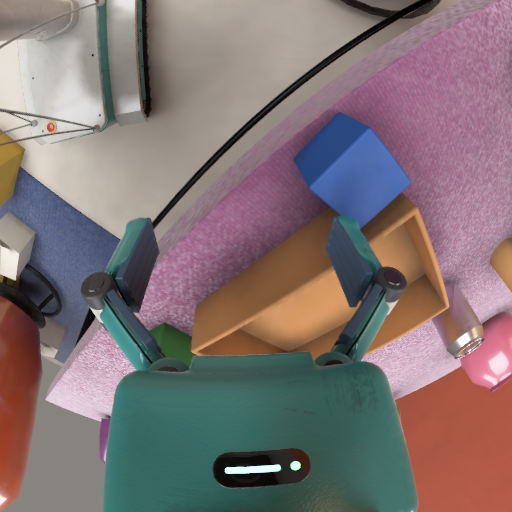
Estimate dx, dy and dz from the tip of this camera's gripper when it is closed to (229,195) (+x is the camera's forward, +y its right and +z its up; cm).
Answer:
(5.5, -1.3, 3.4)

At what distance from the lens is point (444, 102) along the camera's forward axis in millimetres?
137

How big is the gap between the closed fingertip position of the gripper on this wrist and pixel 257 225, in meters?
0.077

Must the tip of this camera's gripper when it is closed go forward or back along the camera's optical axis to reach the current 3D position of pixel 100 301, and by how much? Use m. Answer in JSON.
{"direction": "back", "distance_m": 0.051}

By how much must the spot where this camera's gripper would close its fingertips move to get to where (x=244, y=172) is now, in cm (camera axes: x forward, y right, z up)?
(5.6, -0.2, 5.3)

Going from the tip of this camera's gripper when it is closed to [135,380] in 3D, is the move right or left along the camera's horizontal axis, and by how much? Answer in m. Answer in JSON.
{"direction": "left", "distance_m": 0.021}

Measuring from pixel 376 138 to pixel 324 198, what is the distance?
46 millimetres

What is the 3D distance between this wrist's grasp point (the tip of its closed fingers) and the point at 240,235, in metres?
0.081

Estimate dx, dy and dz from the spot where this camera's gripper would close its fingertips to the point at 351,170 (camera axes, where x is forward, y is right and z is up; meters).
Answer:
(-0.007, 0.060, 0.035)

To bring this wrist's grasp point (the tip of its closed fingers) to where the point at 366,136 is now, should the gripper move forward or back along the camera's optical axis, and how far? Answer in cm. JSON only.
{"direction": "back", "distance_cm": 2.0}

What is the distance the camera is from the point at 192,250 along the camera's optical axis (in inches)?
8.81

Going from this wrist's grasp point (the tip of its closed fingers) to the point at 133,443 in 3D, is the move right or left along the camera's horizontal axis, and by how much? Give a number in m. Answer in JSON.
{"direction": "left", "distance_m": 0.019}

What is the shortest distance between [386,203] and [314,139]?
0.212 feet

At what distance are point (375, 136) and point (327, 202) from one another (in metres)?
0.048

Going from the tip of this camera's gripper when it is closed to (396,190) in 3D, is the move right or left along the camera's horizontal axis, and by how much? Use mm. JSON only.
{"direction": "right", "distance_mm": 95}

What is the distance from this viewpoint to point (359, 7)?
1.692 ft

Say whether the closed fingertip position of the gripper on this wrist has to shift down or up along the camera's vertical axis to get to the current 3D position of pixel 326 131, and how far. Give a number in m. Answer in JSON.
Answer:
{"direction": "up", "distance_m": 0.070}

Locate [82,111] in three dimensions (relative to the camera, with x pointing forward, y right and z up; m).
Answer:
(0.583, -0.553, 0.461)

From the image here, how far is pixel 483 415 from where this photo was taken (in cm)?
103.6

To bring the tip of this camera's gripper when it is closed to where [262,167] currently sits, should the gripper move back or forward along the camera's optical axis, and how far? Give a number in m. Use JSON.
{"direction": "forward", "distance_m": 0.041}
